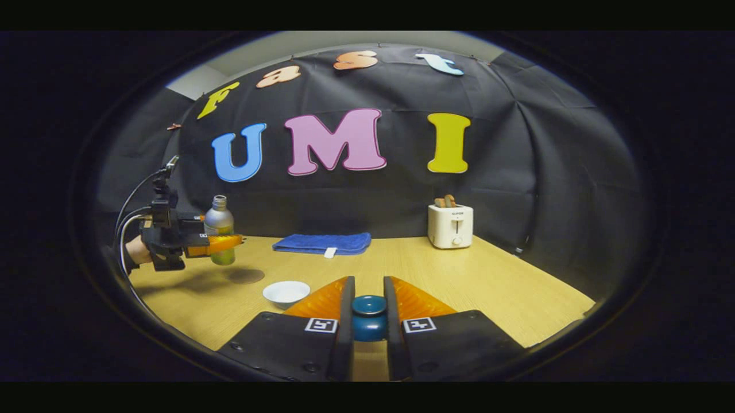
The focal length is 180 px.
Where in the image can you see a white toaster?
[452, 225]

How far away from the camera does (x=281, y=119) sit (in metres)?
0.489

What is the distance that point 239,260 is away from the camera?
438 mm

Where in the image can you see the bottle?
(219, 222)

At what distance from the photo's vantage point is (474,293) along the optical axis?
25.0 cm

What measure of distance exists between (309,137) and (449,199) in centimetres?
53.2

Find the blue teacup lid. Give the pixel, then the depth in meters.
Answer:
(369,304), 0.100 meters

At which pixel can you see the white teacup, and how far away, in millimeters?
[286, 292], 264 millimeters

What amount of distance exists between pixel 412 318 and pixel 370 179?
562 millimetres

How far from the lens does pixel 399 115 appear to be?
0.486 meters

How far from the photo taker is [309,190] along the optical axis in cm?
61.6

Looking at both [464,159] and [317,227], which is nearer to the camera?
[464,159]

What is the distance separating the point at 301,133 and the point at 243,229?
588 mm

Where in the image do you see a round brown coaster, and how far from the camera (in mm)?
[244, 276], 340 mm

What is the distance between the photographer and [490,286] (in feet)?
0.834

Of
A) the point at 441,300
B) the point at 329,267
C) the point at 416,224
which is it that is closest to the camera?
the point at 441,300

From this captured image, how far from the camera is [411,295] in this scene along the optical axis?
4.19 inches

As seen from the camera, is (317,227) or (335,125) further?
(317,227)

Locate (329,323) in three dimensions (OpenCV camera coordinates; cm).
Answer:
(-1.9, 5.7, 6.7)

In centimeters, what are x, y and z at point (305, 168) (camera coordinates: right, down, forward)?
(-22.6, -21.2, 57.9)

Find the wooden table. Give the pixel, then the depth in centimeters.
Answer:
(459, 281), 30.7 centimeters

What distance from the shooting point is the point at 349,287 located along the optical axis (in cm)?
12.1

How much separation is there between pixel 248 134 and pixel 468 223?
0.924 meters
